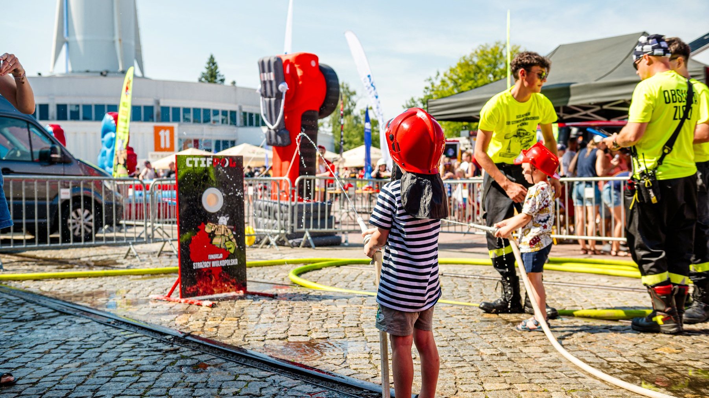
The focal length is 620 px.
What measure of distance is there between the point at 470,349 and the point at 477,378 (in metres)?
0.64

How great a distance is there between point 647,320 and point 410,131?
3.06 m

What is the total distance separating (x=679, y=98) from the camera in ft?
15.8

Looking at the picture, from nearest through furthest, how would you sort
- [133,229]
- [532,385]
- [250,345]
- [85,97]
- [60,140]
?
1. [532,385]
2. [250,345]
3. [133,229]
4. [60,140]
5. [85,97]

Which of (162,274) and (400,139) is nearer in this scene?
(400,139)

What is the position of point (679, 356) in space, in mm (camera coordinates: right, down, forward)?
(2134, 1038, 4094)

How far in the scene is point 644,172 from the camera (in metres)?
4.84

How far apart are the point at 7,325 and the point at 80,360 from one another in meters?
1.46

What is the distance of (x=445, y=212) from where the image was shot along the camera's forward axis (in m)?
2.83

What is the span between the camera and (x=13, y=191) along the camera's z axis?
376 inches

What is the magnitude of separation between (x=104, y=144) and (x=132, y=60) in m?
46.4

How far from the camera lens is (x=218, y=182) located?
20.4ft

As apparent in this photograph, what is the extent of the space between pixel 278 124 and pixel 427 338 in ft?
29.0

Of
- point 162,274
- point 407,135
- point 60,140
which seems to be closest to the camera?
point 407,135

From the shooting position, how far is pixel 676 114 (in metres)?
4.80

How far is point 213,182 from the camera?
20.2ft

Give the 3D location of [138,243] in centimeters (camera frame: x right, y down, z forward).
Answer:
(-330, 67, 953)

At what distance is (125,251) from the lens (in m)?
10.7

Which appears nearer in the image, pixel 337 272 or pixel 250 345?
pixel 250 345

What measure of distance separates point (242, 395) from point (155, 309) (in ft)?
8.38

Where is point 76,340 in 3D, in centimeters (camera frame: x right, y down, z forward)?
(-202, 103, 453)

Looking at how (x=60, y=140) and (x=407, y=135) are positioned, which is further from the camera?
(x=60, y=140)

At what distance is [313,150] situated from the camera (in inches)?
474
